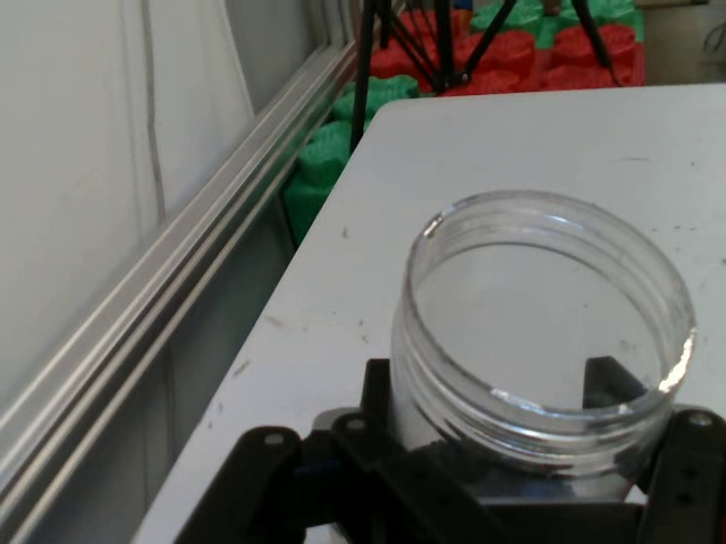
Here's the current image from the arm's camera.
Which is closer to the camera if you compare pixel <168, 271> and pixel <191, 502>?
pixel <191, 502>
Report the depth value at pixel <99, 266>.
approximately 68.3 cm
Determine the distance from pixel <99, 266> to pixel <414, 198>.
approximately 31.8 cm
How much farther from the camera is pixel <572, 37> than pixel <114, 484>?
approximately 32.9 cm
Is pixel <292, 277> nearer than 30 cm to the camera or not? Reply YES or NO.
NO
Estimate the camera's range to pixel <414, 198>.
approximately 66.9 cm
